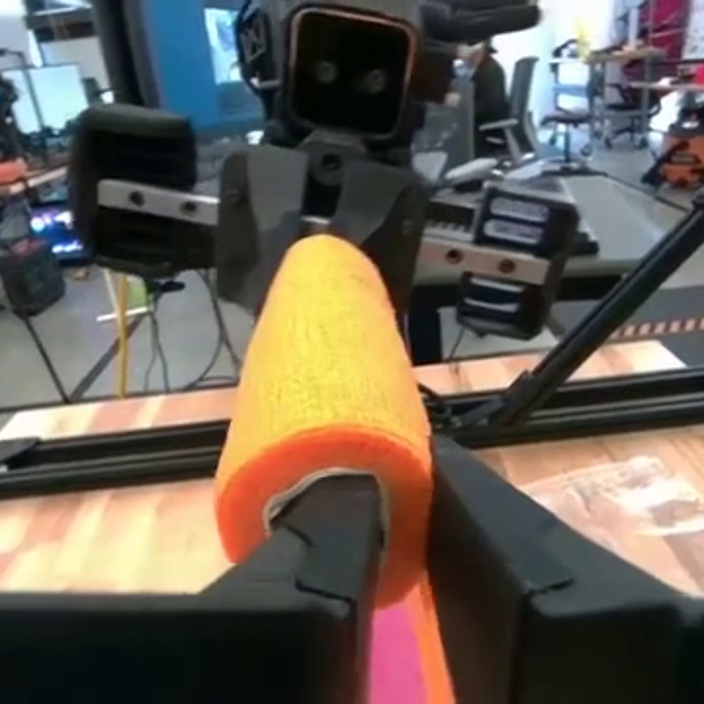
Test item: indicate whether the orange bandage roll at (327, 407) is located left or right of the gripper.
Left
